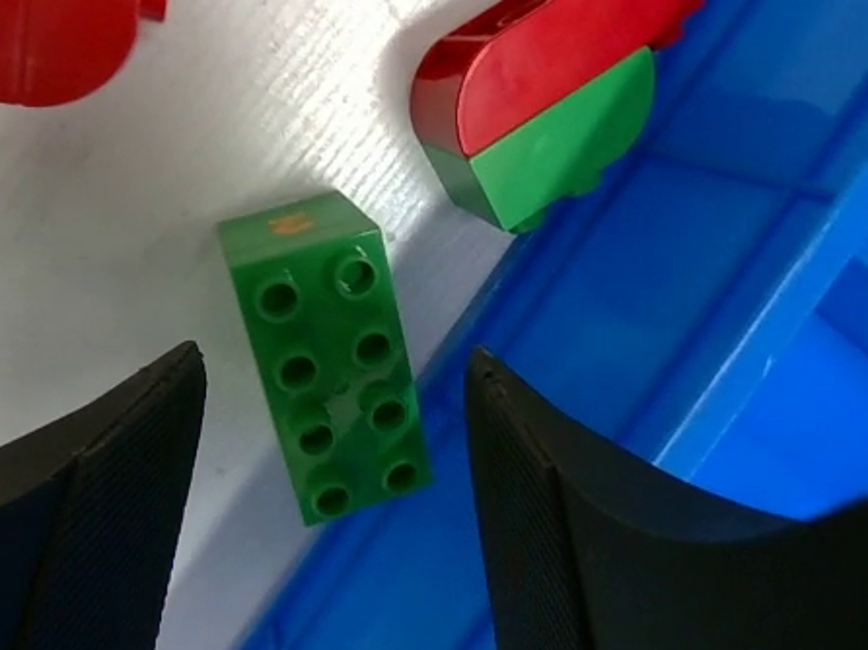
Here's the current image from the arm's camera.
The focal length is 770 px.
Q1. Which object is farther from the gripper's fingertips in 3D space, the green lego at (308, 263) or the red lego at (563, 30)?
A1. the red lego

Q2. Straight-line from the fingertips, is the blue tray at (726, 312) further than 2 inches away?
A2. yes

